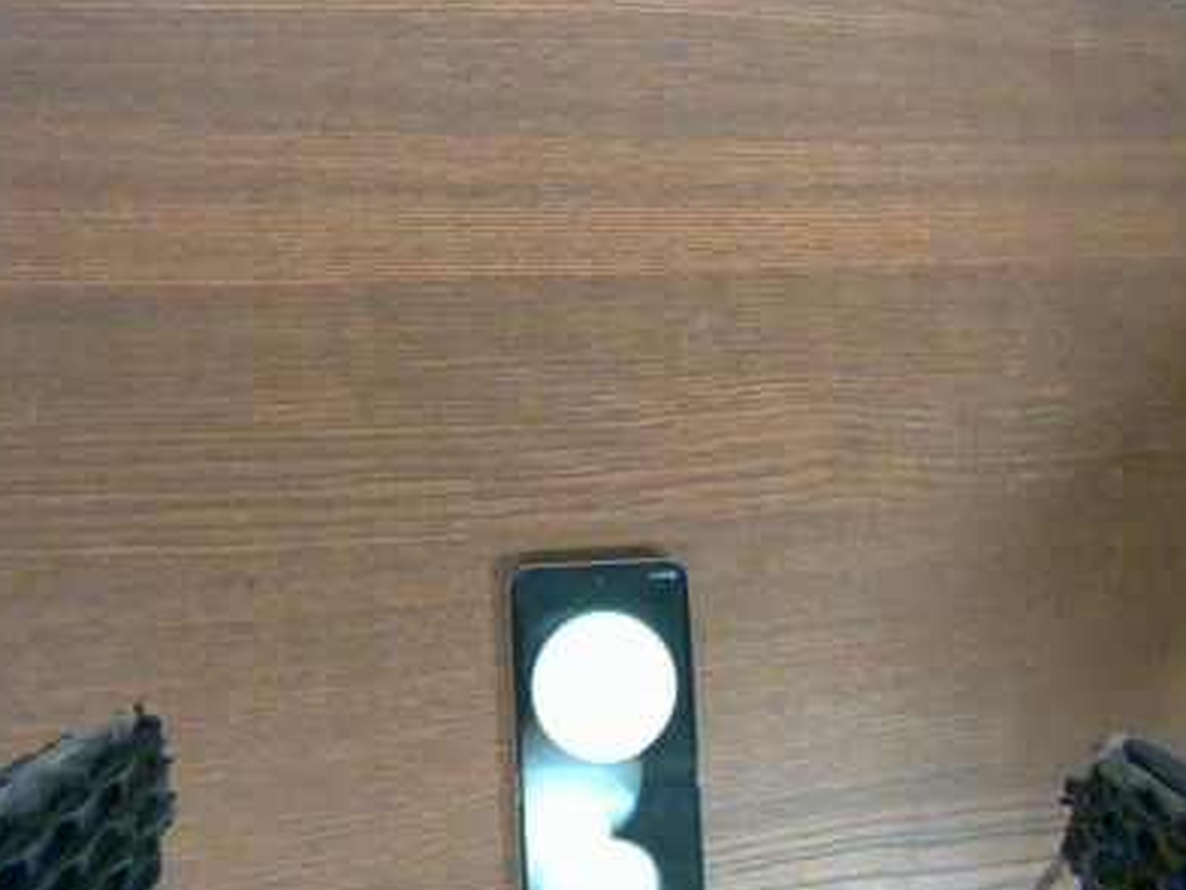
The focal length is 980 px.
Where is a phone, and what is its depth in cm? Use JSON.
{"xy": [602, 638], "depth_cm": 38.3}
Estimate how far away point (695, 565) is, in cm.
40.2
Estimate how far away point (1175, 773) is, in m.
0.086
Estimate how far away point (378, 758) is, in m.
0.364
